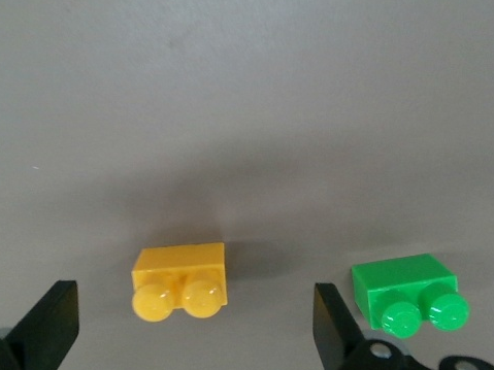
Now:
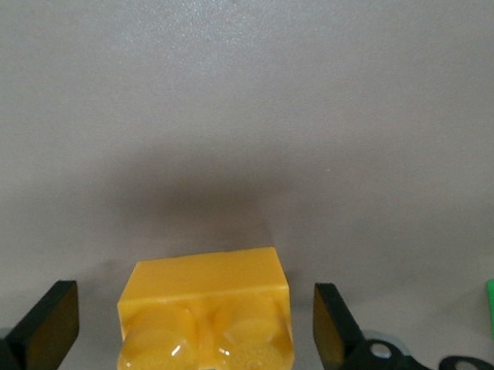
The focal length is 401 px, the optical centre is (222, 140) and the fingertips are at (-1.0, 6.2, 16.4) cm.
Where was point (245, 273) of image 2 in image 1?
[203, 257]
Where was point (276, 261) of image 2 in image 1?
[222, 250]
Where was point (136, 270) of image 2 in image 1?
[142, 253]
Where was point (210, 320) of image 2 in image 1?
[181, 281]
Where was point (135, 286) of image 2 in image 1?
[142, 262]
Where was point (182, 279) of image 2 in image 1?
[168, 260]
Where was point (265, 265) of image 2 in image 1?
[215, 253]
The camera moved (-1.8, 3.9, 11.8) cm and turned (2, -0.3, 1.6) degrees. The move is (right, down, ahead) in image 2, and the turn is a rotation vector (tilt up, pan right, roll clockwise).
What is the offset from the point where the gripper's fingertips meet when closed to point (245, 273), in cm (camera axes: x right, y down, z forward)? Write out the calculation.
Same point in image 1: (203, 257)
Lens distortion: small
Without the rotation = (203, 257) rotated by (-2, 0.3, -1.6) degrees = (208, 273)
Shift in x = 208 - 245 = -37 px
Pixels from centre = 208 - 222 = -14 px
Depth = (focal length * move right - pixels from centre * move ahead) / shift = (401 * (-1.8) - (-14) * 11.8) / (-37) = (-721.8 - (-165.2)) / (-37) = -556.6 / (-37) = 15.0 cm
Right of the camera = (x - centre x) * depth / focal length = (245 - 222) * 15.0 / 401 = 0.9 cm
Down from the camera = (y - centre y) * depth / focal length = (273 - 140) * 15.0 / 401 = 5.0 cm
From the fingertips = (right, down, depth) - fingertips = (0.9, 5.0, 15.0) - (-1.0, 6.2, 16.4) = (1.9, -1.2, -1.4) cm
If I closed now, would that point be between the fingertips? maybe
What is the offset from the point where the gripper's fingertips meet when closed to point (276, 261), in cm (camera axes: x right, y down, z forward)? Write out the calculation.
Same point in image 1: (222, 250)
Lens distortion: small
Without the rotation = (222, 250) rotated by (-2, 0.3, -1.6) degrees = (227, 265)
Shift in x = 227 - 276 = -49 px
Pixels from centre = 227 - 222 = 5 px
Depth = (focal length * move right - pixels from centre * move ahead) / shift = (401 * (-1.8) - 5 * 11.8) / (-49) = (-721.8 - 59) / (-49) = -780.8 / (-49) = 15.9 cm
Right of the camera = (x - centre x) * depth / focal length = (276 - 222) * 15.9 / 401 = 2.1 cm
Down from the camera = (y - centre y) * depth / focal length = (261 - 140) * 15.9 / 401 = 4.8 cm
From the fingertips = (right, down, depth) - fingertips = (2.1, 4.8, 15.9) - (-1.0, 6.2, 16.4) = (3.1, -1.4, -0.5) cm
If I closed now, would that point be between the fingertips? maybe
